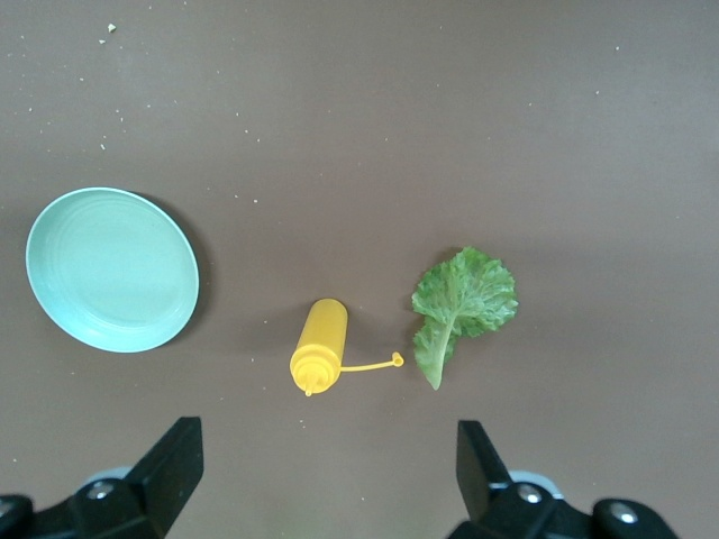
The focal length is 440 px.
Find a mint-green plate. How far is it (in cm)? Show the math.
Pixel: (110, 263)
Endpoints: (44, 211), (180, 328)
Apparent span = √((180 − 44)² + (328 − 211)²) = 179 px
Real span ≈ 19.7 cm
Distance = focal length × real span / apparent span = 440 × 19.7 / 179 = 48.4 cm
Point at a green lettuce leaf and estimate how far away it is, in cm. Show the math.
Pixel: (465, 298)
Endpoints: (415, 346), (501, 264)
Apparent span = √((501 − 415)² + (346 − 264)²) = 119 px
Real span ≈ 14.2 cm
Distance = focal length × real span / apparent span = 440 × 14.2 / 119 = 52.5 cm
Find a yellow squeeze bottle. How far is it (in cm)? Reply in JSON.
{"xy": [316, 364], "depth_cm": 39.1}
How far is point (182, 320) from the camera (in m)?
0.52
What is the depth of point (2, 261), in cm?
52.3
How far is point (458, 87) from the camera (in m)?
0.47
